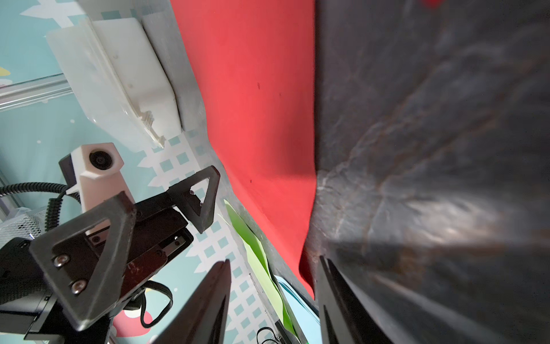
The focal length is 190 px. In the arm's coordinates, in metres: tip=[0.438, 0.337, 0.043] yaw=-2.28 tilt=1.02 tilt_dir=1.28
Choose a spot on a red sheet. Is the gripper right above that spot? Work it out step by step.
Red sheet: at (249, 41)
Going straight down, the gripper lands at: (316, 242)
Gap right in the image ≈ -0.053 m
Gap up in the image ≈ 0.080 m
Image right, in the arm's axes = (cos(yaw), sin(yaw)) = (cos(-2.28), sin(-2.28)) = (-0.651, -0.759)
Image up, in the arm's axes = (-sin(yaw), cos(yaw)) = (0.759, -0.651)
Move = gap right × image right + gap up × image up = -0.053 × (-0.651, -0.759) + 0.080 × (0.759, -0.651) = (0.095, -0.012) m
New position = tip + move = (0.438, 0.337) + (0.095, -0.012) = (0.533, 0.325) m
Length of the move = √(0.095² + (-0.012)²) = 0.096 m
Lined up (within 0.02 m)? 0.096 ≥ 0.02, so no
